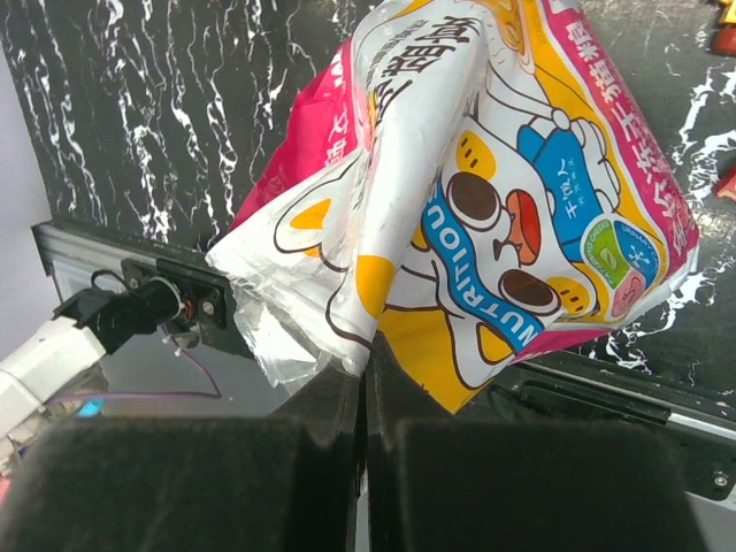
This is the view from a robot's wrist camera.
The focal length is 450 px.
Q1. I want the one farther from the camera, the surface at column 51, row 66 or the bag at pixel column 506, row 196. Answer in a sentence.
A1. It would be the surface at column 51, row 66.

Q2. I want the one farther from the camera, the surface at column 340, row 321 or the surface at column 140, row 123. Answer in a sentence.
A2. It would be the surface at column 140, row 123.

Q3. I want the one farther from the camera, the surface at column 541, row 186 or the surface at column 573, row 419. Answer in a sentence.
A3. It would be the surface at column 573, row 419.

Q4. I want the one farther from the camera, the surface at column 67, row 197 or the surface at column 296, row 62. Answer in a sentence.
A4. It would be the surface at column 67, row 197.

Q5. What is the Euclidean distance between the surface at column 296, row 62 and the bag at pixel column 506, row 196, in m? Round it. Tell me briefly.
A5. Estimated: 0.35 metres.

